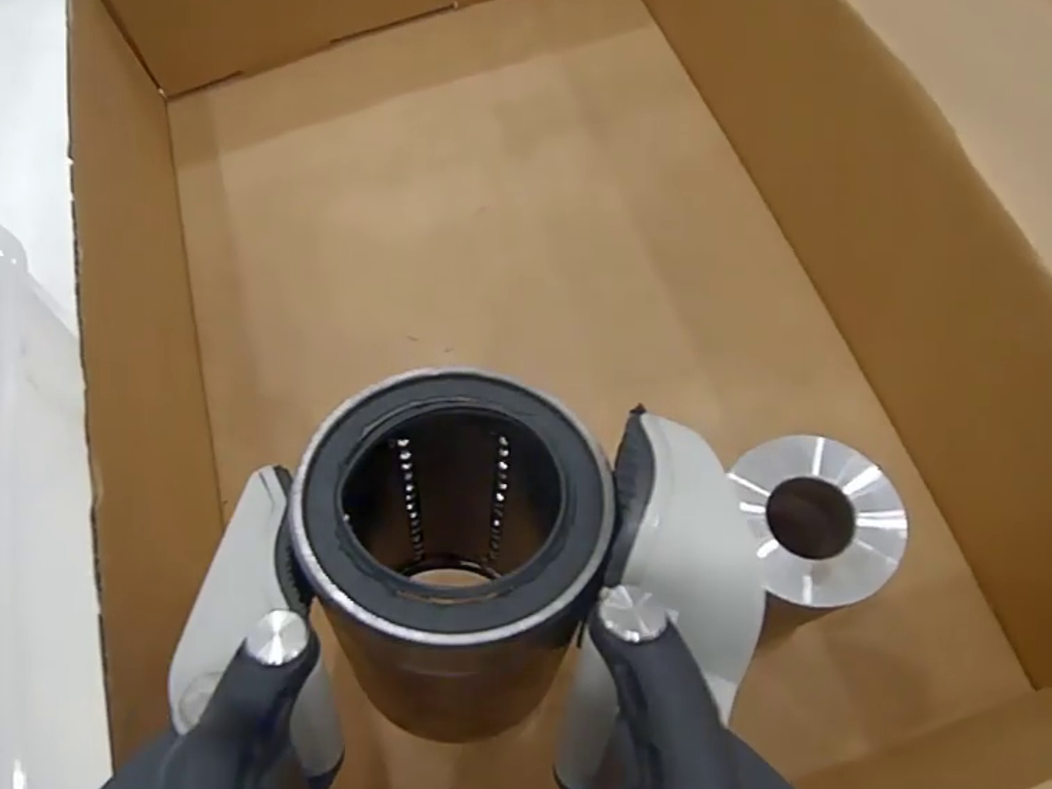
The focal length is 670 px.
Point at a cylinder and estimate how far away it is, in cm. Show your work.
Position in the image: (825, 518)
Opposite edges: (801, 434), (849, 606)
Size in the image = sqrt((849 - 801)^2 + (606 - 434)^2) = 179 px
Real size: about 3.8 cm
Distance = focal length * real size / size in the image = 670 * 3.8 / 179 = 14.2 cm
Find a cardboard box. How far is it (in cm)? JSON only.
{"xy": [763, 99], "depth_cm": 21.2}
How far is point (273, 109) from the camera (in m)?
0.266
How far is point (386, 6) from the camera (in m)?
0.265
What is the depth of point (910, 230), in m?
0.169
